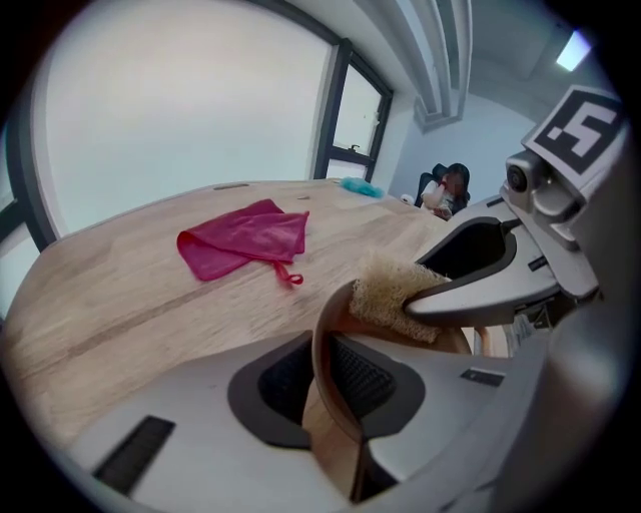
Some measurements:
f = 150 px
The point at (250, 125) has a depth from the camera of 60 centimeters.
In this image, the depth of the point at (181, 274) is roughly 14 centimeters.
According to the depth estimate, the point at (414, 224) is 41 centimeters from the camera.
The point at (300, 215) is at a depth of 26 centimeters.
